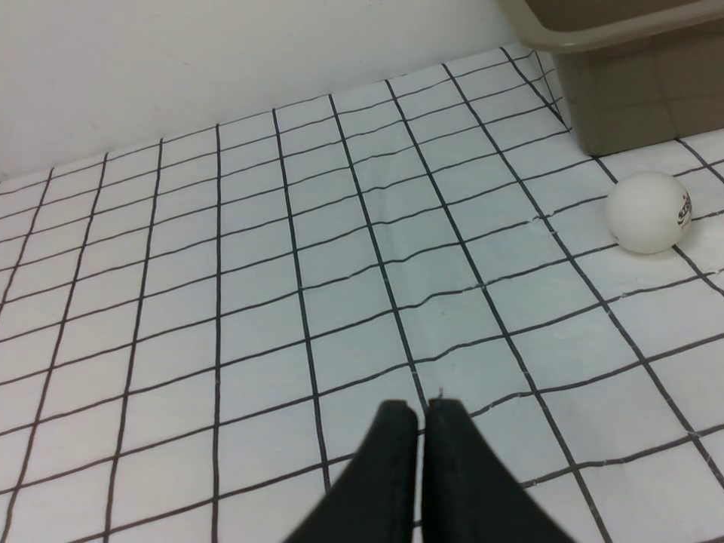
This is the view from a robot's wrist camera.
(1) When you look at this picture and think about how far things are from the camera, which would you say is nearer, the spot at (496, 319) or the spot at (394, 35)?
Solution: the spot at (496, 319)
(2) How far off is the spot at (188, 296) from whoever took this picture?
Solution: 386 millimeters
(3) Which is nearer to the camera, would you say: the spot at (239, 158) or the spot at (696, 412)?
Solution: the spot at (696, 412)
(4) Figure out whether the spot at (293, 142) or the spot at (384, 363) is nearer the camera.
Solution: the spot at (384, 363)
(5) how far apart the spot at (188, 296) and the spot at (696, 412)
Solution: 263 millimeters
(6) What's the as-the-crow-flies distance from the spot at (496, 319) to the spot at (394, 35)?
Solution: 306 millimeters
